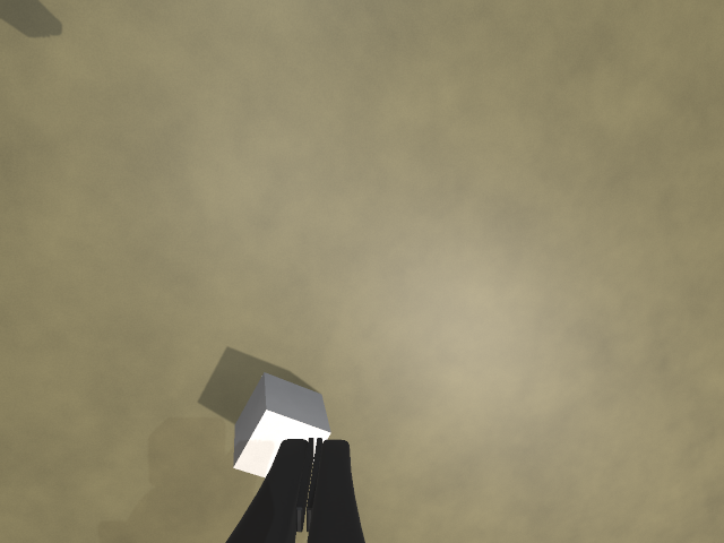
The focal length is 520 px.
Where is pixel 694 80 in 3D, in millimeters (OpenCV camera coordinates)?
(213, -122, 331)

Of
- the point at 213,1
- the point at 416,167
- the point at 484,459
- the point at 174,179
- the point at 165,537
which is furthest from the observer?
the point at 484,459

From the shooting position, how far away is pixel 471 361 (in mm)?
366

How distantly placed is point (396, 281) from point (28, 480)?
0.264 metres

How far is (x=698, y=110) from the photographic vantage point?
0.339 m

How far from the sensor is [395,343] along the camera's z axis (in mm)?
348

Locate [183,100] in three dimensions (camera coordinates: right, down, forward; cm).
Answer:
(-9.5, -9.1, 27.4)

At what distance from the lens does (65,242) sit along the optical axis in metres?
0.285

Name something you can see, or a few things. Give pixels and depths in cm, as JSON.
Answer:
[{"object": "block", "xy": [276, 422], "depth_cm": 30.0}]

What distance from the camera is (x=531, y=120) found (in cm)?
31.7

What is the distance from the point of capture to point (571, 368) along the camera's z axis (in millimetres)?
386

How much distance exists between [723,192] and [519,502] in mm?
280

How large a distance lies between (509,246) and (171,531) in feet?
0.999

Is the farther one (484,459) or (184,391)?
(484,459)

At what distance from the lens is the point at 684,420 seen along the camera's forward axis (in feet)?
1.406

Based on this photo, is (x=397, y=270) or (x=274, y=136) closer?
(x=274, y=136)

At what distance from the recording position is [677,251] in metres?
0.372

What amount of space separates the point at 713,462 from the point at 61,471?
515 mm
